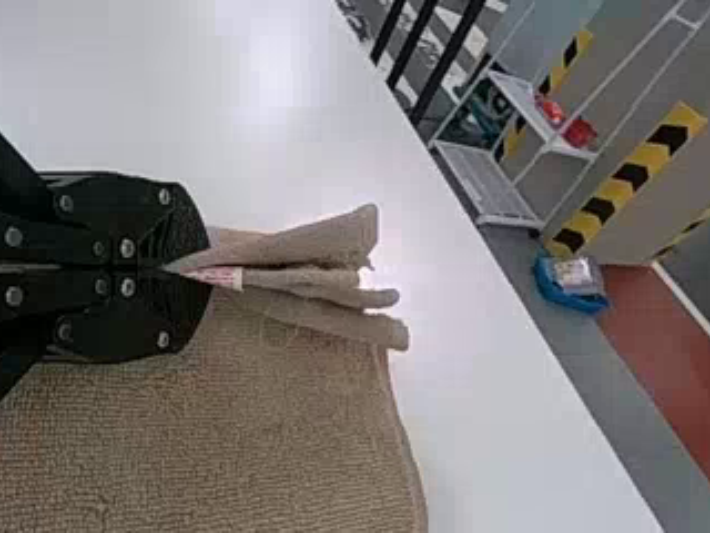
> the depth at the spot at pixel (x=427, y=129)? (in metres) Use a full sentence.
The camera is separated from the spot at pixel (x=427, y=129) by 2.6 metres.
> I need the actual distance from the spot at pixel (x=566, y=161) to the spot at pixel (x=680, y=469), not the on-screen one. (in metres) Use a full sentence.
The actual distance between the spot at pixel (x=566, y=161) and the spot at pixel (x=680, y=469) is close to 1.3 metres.
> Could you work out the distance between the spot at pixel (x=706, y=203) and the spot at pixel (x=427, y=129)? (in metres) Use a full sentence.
The spot at pixel (x=706, y=203) and the spot at pixel (x=427, y=129) sit about 1.4 metres from each other.
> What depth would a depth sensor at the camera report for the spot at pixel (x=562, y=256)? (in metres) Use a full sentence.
The distance from the camera to the spot at pixel (x=562, y=256) is 2.2 metres.
